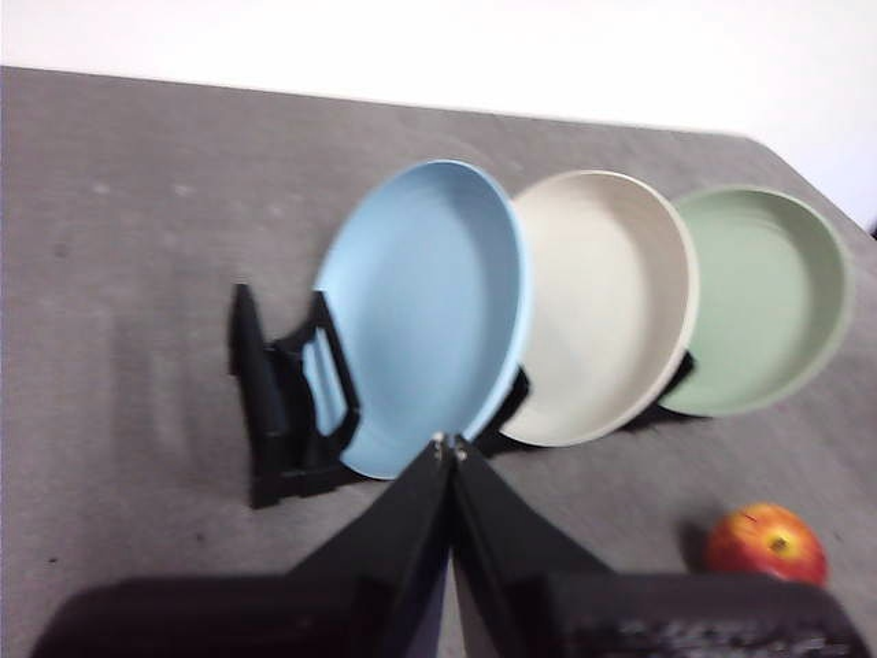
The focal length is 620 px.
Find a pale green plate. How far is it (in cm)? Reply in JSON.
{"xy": [761, 294], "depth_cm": 50.7}
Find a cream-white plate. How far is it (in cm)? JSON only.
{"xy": [603, 303], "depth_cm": 44.8}
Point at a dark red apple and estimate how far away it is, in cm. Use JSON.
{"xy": [768, 544], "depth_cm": 40.2}
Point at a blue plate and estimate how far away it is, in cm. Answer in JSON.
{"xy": [428, 313], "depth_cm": 40.4}
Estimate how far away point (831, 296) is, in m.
0.466
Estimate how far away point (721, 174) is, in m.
0.949
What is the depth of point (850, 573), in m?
0.484
